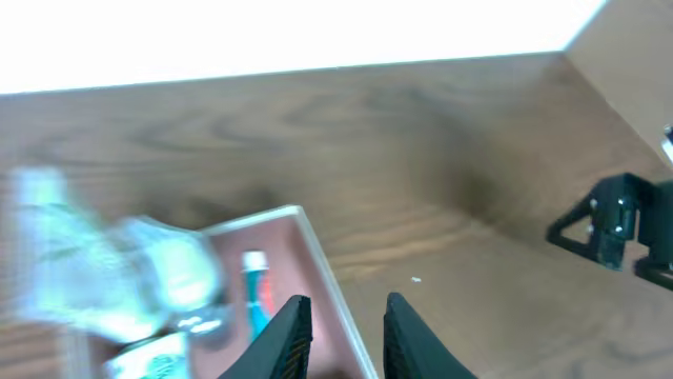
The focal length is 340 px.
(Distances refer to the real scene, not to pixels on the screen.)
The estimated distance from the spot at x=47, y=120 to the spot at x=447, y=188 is 0.53 m.
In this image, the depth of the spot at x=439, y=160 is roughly 0.53 m.
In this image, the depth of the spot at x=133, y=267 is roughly 0.24 m.
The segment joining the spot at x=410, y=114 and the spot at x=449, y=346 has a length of 0.36 m.
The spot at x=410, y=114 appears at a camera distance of 0.57 m.
